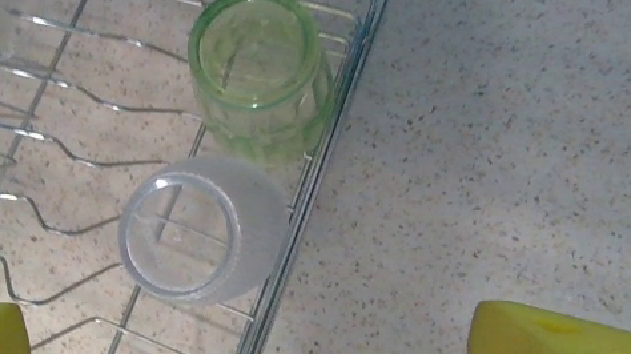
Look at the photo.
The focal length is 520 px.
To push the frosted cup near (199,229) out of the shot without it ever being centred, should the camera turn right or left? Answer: Right.
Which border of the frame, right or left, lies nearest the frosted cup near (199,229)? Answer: Left.
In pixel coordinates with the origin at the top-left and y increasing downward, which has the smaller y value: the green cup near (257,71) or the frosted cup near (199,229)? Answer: The green cup.
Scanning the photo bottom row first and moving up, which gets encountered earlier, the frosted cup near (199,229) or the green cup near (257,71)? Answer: The frosted cup.
